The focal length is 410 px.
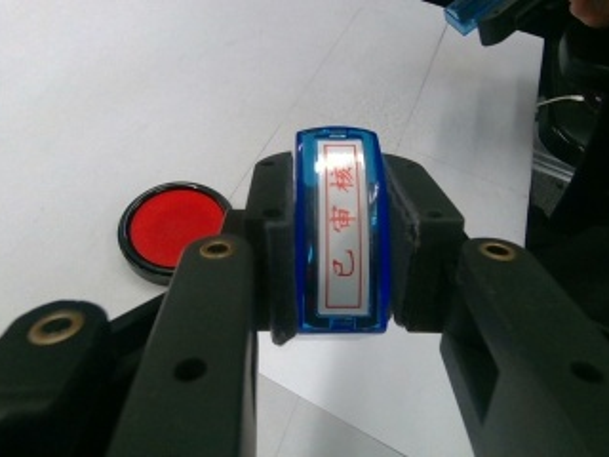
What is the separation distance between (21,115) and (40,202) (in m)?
0.085

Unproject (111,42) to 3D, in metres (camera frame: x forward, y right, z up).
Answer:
(0.356, -0.167, 0.160)

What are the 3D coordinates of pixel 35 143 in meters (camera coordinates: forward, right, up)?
(0.284, -0.186, 0.058)

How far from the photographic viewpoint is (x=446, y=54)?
416 millimetres

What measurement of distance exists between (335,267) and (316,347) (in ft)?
0.490

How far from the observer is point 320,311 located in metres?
0.094

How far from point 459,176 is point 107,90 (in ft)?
0.927

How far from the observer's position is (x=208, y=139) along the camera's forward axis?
1.005 ft

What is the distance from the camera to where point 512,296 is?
0.068 m

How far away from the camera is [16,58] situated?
12.98 inches

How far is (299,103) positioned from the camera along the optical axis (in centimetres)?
34.2

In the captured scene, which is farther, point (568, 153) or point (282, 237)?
point (568, 153)

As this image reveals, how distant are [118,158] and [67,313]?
24.6cm

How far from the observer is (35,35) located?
34.8 cm

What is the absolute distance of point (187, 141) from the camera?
30.3cm

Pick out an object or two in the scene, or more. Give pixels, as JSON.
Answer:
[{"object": "blue stamp", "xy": [341, 233]}]

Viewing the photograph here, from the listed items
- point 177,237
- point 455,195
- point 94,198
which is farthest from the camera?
point 455,195

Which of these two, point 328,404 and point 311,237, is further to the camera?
point 328,404
